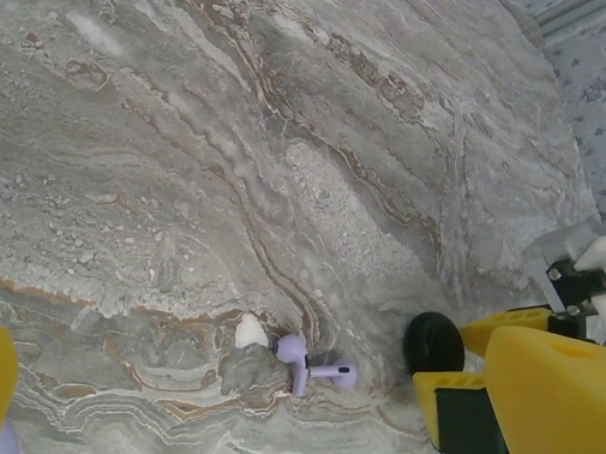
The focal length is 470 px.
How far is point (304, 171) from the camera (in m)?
0.314
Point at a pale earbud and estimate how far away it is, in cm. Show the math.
Location: (292, 348)
Endpoints: (285, 336), (305, 385)
Size in pixels = sqrt((305 - 285)**2 + (385 - 336)**2) = 53 px
Real size ~ 2.9 cm
Distance from the camera = focal length * real size / size in pixels = 470 * 2.9 / 53 = 25.7 cm
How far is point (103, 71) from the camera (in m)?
0.248
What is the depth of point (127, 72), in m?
0.256
